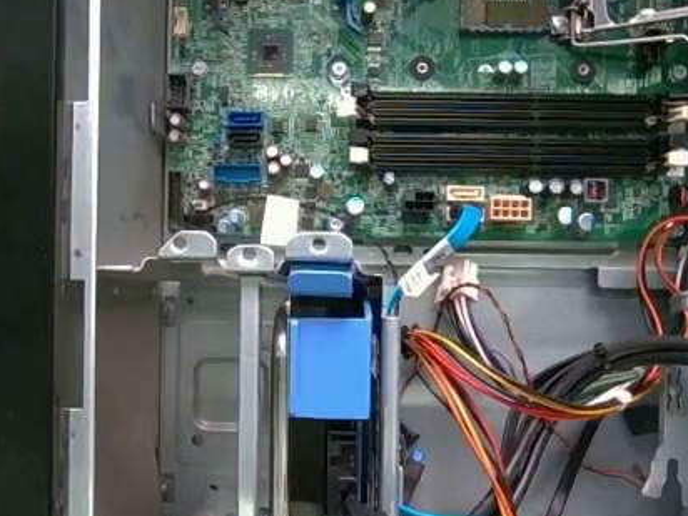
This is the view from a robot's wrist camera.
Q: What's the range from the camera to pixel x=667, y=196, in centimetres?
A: 31.9 centimetres
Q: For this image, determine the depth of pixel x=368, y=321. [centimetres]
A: 17.3 centimetres
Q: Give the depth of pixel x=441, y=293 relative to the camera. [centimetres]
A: 31.5 centimetres
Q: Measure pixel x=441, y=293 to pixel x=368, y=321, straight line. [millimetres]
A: 148 millimetres
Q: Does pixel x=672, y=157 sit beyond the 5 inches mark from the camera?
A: Yes
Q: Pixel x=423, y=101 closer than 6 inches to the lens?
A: No
